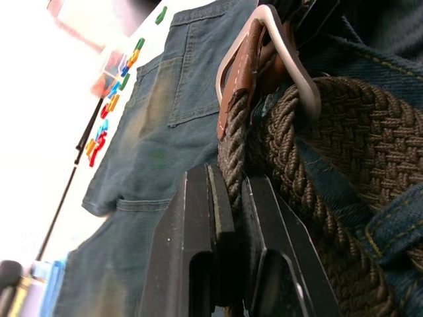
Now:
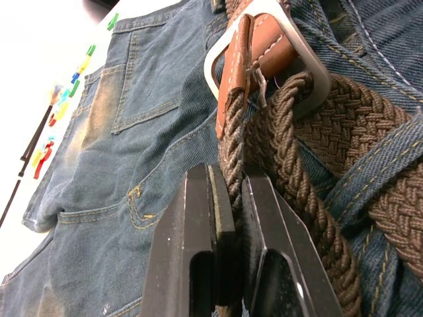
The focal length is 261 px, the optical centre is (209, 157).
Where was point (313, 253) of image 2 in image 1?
on the gripper
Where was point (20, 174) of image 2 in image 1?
[75, 162]
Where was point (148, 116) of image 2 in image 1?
[206, 112]
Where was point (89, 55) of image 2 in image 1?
[138, 48]
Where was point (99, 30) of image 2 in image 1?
[147, 24]
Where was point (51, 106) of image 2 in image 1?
[102, 99]
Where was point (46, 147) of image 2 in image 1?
[100, 137]
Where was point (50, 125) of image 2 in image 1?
[102, 116]
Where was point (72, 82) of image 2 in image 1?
[122, 75]
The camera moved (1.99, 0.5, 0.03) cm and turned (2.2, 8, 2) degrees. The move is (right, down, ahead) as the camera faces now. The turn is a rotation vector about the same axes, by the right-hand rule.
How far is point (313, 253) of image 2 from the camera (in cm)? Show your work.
In image 1: it moves with the camera, so can't triangulate
Depth by eye: about 5.8 cm
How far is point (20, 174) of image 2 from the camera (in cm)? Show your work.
In image 1: (75, 162)
Lens distortion: small
With the camera's turn undone = (75, 162) rotated by (-2.2, -8, -2) degrees = (25, 179)
Parallax in x = 25 - 20 = 5 px, too small to triangulate
Depth by eye: about 60.8 cm
